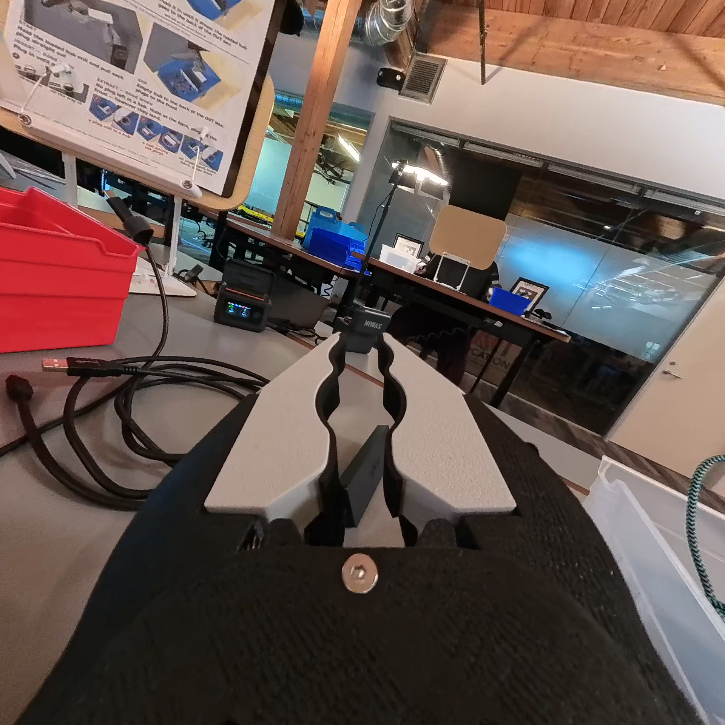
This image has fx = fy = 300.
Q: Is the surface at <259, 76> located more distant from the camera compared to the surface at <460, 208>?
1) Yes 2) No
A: 2)
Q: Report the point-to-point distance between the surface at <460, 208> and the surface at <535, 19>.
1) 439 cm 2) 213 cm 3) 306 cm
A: 3)
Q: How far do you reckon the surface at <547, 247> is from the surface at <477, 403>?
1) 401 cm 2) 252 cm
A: 1)
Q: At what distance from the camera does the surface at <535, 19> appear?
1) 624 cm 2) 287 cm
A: 2)
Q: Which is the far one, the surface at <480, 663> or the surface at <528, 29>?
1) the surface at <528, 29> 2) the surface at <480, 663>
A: 1)
